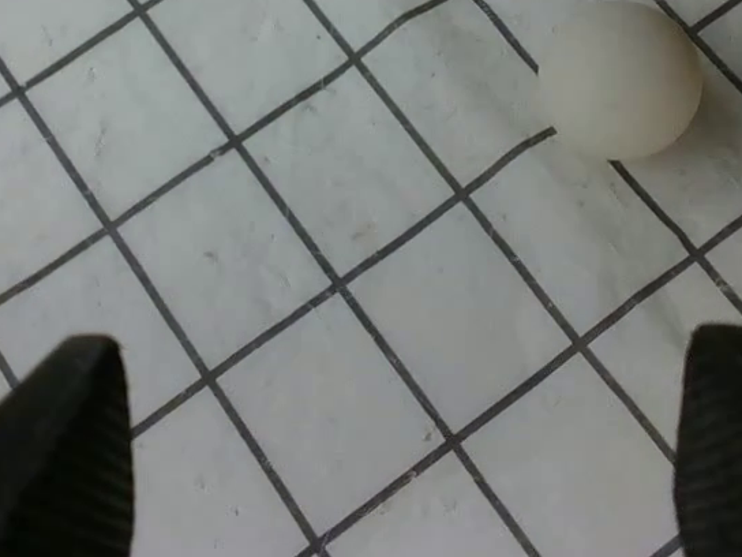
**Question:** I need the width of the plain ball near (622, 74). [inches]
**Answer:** 1.5 inches

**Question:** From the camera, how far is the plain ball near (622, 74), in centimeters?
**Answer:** 29.9 centimeters

